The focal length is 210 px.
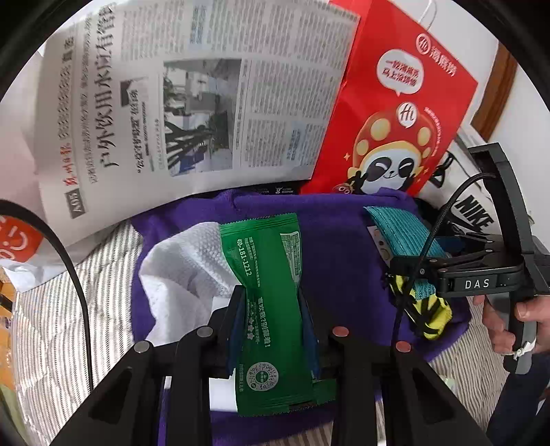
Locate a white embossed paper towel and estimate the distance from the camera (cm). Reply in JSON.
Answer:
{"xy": [182, 260], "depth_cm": 14.5}

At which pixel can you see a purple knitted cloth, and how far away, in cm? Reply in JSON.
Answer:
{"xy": [337, 240], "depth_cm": 23.9}

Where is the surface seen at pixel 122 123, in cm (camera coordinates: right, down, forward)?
(-11.8, -9.1, 11.7)

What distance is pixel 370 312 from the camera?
0.630ft

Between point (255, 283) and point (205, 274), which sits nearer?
point (255, 283)

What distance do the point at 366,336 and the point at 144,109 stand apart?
282mm

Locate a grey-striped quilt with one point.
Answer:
(65, 292)

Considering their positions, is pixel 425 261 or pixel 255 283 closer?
pixel 255 283

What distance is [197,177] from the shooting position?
18.2 centimetres

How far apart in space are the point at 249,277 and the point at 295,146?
5.59 inches

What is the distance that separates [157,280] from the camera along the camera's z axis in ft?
0.404

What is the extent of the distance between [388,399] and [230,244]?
0.121 m

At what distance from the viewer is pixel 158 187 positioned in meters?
0.164

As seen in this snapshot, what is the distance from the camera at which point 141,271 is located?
0.124 metres

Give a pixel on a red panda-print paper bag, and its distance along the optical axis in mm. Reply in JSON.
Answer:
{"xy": [398, 116], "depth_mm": 181}

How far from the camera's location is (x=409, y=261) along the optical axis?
0.515ft

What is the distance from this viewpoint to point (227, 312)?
3.61 inches

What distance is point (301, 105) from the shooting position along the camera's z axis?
16.2cm

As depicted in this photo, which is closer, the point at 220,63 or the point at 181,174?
the point at 220,63

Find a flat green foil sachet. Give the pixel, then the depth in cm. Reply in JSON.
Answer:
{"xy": [266, 302], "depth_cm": 11.1}

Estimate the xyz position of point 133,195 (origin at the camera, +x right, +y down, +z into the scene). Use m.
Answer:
(-0.115, -0.036, 0.146)

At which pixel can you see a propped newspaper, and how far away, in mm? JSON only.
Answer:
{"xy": [193, 113], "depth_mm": 141}

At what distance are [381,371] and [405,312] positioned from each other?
0.173 m
